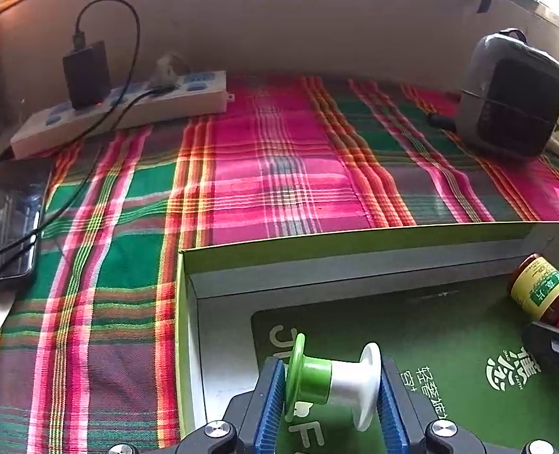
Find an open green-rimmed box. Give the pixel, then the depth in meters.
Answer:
(338, 246), 0.149 meters

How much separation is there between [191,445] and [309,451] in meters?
0.062

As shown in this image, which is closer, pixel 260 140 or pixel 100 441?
pixel 100 441

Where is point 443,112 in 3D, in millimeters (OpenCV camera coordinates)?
(205, -158, 374)

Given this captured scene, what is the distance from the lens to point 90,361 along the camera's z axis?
132 mm

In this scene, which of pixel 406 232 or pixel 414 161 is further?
pixel 414 161

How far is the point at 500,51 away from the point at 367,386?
0.320 metres

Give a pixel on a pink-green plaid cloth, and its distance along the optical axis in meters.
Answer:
(274,170), 0.242 meters

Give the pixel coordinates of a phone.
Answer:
[0, 234]

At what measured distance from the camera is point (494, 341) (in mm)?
140

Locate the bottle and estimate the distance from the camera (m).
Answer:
(543,288), 0.130 m

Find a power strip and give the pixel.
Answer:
(125, 106)

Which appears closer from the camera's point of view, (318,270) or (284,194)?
(318,270)

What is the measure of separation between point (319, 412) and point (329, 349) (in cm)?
3.0

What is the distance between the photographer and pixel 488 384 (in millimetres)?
123

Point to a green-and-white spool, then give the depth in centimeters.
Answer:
(334, 381), 10.1 centimeters

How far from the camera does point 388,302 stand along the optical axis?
159 millimetres

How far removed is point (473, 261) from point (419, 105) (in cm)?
28.6

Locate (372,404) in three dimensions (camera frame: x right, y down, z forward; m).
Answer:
(0.030, 0.059, 0.096)

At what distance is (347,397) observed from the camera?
0.326 feet

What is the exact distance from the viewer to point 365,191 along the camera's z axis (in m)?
0.229

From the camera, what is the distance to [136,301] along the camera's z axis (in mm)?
158

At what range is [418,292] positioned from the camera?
16.3 cm
